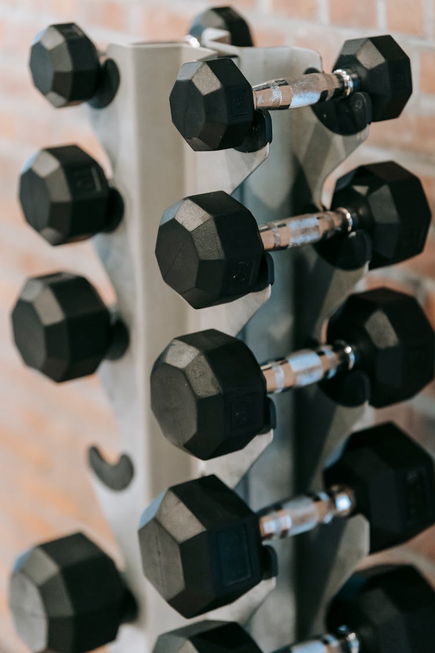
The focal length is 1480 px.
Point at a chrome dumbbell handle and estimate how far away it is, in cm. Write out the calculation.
Location: (303, 90)
Opposite edges: (253, 98), (356, 81)
Size in pixels = √((356 − 253)² + (98 − 81)²) = 104 px
True size ≈ 9.0 cm
Distance = focal length × true size / size in pixels = 1480 × 9.0 / 104 = 128.1 cm
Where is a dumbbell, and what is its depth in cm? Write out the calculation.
Location: (240, 247)
Opposite edges: (158, 261), (428, 206)
Size in pixels = √((428 − 158)² + (261 − 206)²) = 276 px
True size ≈ 24.4 cm
Distance = focal length × true size / size in pixels = 1480 × 24.4 / 276 = 130.8 cm
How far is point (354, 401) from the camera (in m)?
1.389
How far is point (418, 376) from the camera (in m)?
1.405
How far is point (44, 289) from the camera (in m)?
1.466
